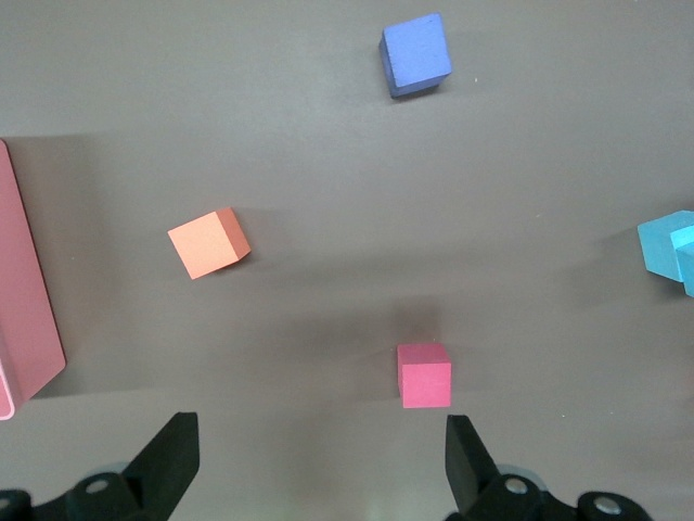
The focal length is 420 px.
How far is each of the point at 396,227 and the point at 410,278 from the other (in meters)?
0.068

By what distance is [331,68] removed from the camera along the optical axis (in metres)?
0.480

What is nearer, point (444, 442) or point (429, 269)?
point (429, 269)

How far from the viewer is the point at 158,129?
19.47 inches

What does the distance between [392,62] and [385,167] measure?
0.120m

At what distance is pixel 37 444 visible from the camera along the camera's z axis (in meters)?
0.591

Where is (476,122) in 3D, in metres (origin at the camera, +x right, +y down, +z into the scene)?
(0.149, -0.169, 0.493)

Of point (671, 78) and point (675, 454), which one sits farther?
point (675, 454)

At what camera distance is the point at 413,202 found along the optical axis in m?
0.515

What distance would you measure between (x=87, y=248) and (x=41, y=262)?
6.3cm

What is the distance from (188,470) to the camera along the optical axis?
0.142 meters

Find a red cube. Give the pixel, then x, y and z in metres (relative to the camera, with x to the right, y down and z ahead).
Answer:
(424, 376), at (0.089, 0.133, 0.502)

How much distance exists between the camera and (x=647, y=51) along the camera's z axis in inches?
18.73

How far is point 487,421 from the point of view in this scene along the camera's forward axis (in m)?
0.583

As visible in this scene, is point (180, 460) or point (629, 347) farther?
point (629, 347)

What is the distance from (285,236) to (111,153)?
0.230 meters

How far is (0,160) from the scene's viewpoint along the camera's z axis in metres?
0.483

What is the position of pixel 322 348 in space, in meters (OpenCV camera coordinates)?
(-0.037, 0.111, 0.559)
